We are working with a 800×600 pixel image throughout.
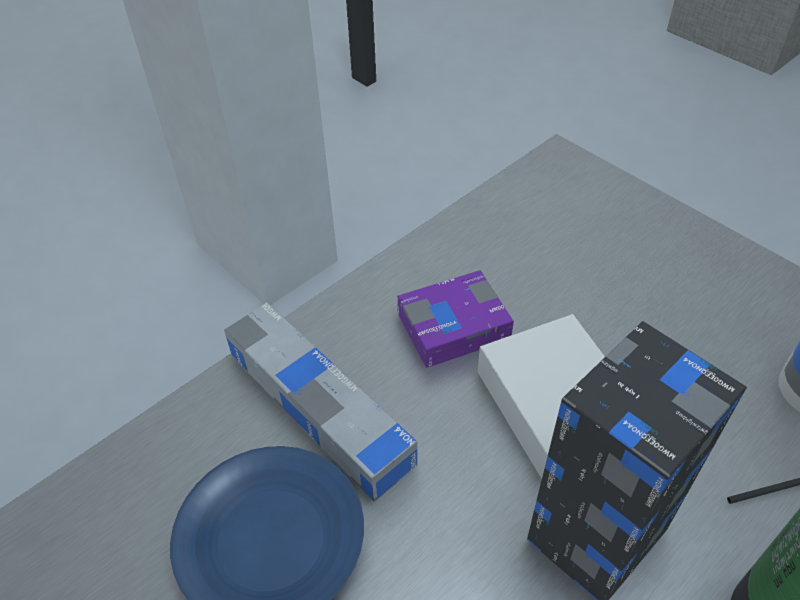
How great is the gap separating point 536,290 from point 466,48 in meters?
2.225

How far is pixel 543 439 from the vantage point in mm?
582

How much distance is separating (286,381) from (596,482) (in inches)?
10.72

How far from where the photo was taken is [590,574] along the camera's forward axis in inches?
20.58

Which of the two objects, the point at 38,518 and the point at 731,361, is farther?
the point at 731,361

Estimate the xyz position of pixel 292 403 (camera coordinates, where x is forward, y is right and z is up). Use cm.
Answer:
(61.8, -8.7, -8.4)

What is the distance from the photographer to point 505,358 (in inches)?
24.93

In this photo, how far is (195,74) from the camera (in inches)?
59.52

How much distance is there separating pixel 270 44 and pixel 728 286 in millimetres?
1077

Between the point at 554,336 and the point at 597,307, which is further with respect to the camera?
the point at 597,307

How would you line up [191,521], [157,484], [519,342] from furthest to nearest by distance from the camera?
[519,342] > [157,484] > [191,521]

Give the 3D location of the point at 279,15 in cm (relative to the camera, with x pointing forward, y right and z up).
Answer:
(148.0, -23.4, 55.2)

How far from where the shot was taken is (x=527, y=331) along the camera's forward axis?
652 millimetres

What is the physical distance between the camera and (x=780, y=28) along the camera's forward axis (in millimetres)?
2501

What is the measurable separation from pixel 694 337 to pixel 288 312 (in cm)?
137.1

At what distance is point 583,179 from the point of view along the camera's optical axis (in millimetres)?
841

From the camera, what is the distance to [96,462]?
619mm
